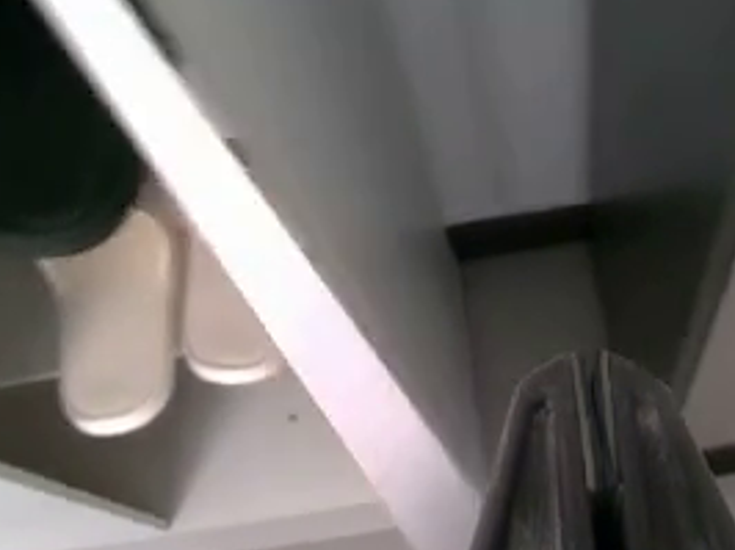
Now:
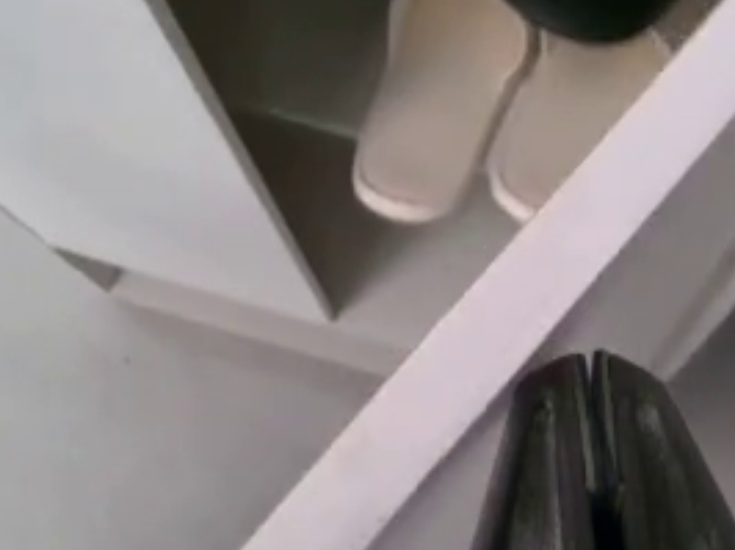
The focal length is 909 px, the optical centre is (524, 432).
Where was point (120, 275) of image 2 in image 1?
out of view
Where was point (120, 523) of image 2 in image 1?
out of view
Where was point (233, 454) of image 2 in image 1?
out of view
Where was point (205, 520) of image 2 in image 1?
out of view
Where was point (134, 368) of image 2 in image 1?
out of view
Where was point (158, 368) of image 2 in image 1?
out of view
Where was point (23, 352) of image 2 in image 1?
out of view
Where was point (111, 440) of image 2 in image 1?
out of view
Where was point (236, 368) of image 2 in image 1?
out of view
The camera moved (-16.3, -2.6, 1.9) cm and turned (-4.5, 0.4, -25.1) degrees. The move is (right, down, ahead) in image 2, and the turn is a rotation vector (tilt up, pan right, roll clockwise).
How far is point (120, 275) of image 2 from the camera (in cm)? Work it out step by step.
In image 1: out of view, so can't triangulate
Estimated depth ≈ 108.5 cm
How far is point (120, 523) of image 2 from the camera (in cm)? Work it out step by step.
In image 1: out of view, so can't triangulate
Estimated depth ≈ 102.2 cm
